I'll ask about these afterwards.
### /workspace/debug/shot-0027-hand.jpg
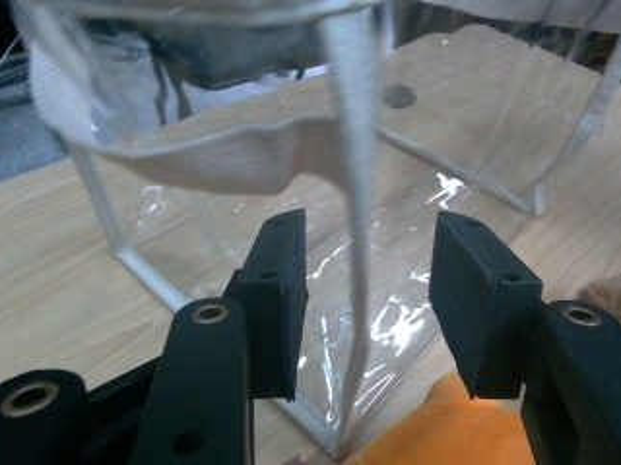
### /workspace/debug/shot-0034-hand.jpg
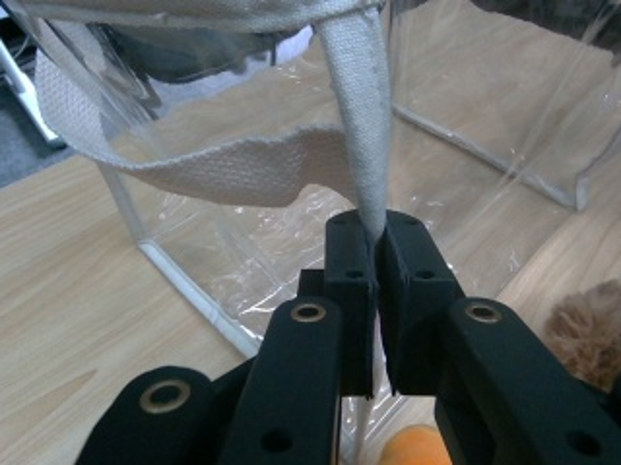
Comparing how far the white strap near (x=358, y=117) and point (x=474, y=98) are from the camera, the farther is point (x=474, y=98).
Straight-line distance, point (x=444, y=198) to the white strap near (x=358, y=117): 0.247 m.
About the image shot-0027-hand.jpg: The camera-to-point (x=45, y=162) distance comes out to 1.330 m.
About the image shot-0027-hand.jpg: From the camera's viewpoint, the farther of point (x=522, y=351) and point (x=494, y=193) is point (x=494, y=193).
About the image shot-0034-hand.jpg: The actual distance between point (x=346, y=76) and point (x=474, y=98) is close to 0.358 m.
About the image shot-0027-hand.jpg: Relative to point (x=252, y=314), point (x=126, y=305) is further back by 0.197 m.
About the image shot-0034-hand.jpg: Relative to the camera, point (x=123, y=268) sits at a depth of 0.290 m.
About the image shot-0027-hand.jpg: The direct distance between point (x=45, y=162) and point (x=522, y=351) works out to 1.537 m.
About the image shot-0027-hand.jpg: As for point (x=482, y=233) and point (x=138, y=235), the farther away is point (x=138, y=235).
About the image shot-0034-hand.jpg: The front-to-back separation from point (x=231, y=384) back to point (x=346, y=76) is 0.025 m.
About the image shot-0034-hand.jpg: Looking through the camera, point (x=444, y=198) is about 0.321 m away.
